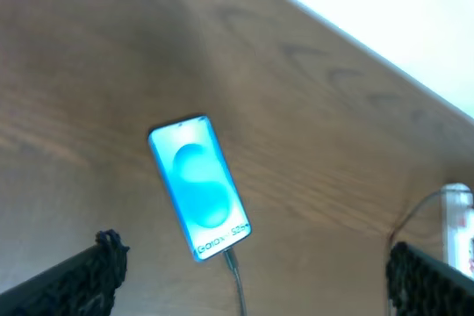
Need to know how long the phone at (183, 140) is before moving on. (Unit: cm) No need to be exact. Answer: approximately 16 cm
How wide should I open the fingers to get around the phone at (183, 140) in cm? No need to be exact. Answer: approximately 7 cm
Along the viewing direction, how far away is the phone at (183, 140) in cm? No need to be exact. Answer: approximately 33 cm
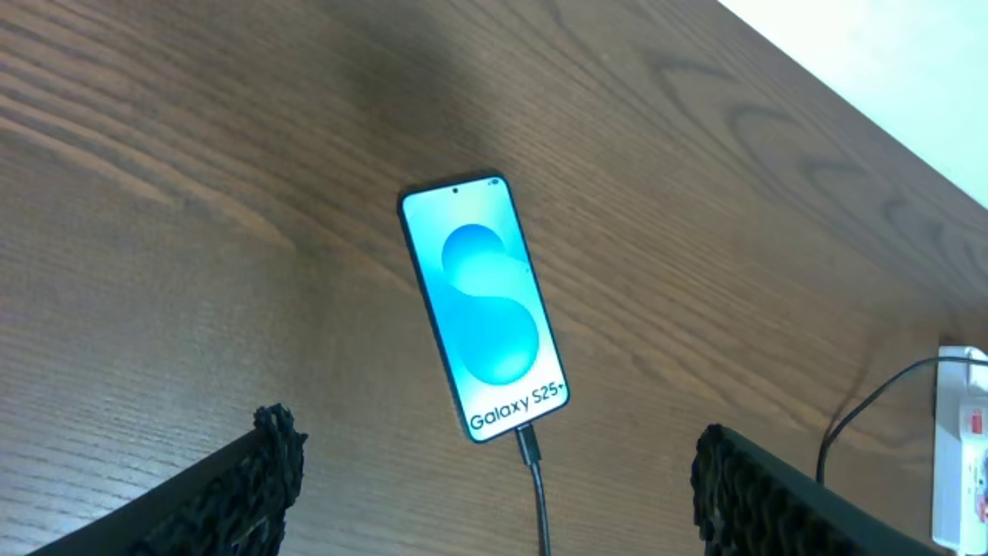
Along the viewing direction, how far away is the phone at (465, 238) in cm? No need to be exact. Answer: approximately 31 cm
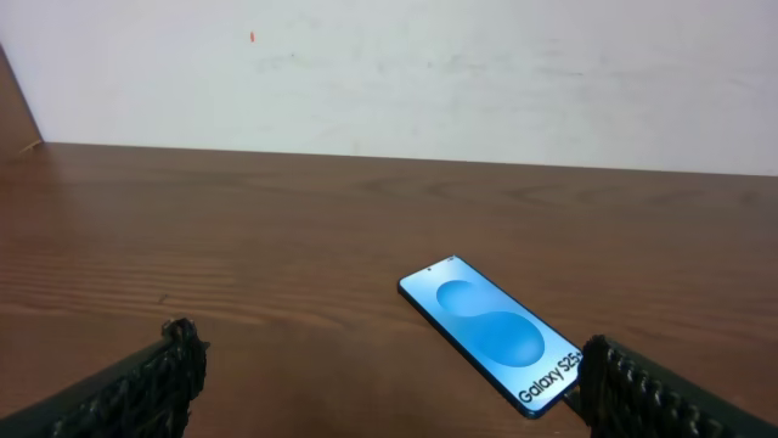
Along the viewing direction, how far away is the phone at (525, 358) in cm? No need to be exact. Answer: approximately 29 cm
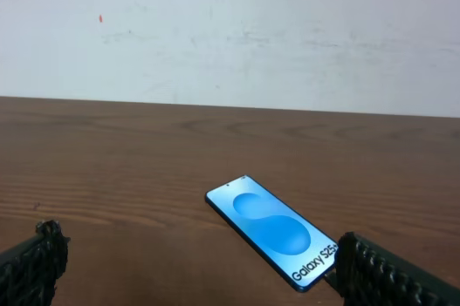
Along the viewing direction, how far away is the phone at (297, 248) in cm? No need to be exact. Answer: approximately 29 cm
